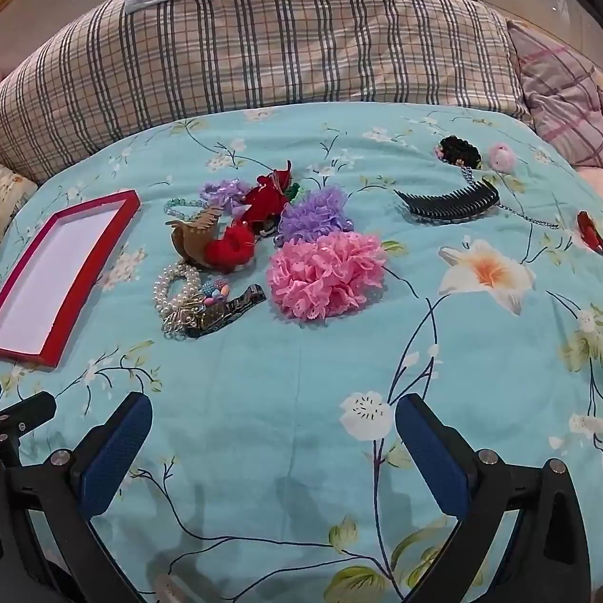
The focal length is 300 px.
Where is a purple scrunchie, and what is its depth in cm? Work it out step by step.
Pixel: (318, 216)
Endpoints: (278, 225), (343, 206)
Apparent span = sqrt((343 - 278)^2 + (225 - 206)^2) = 68 px
Physical span ≈ 6.4 cm
Distance = focal length * physical span / apparent span = 300 * 6.4 / 68 = 28.2 cm
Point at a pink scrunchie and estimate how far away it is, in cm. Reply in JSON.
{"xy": [320, 278], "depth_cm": 20.0}
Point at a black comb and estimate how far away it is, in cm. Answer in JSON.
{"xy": [466, 203], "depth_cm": 25.6}
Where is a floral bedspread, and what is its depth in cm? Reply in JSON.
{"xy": [259, 490], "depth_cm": 14.8}
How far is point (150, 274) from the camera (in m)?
0.311
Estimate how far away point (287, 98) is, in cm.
46.7
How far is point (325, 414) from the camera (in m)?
0.164
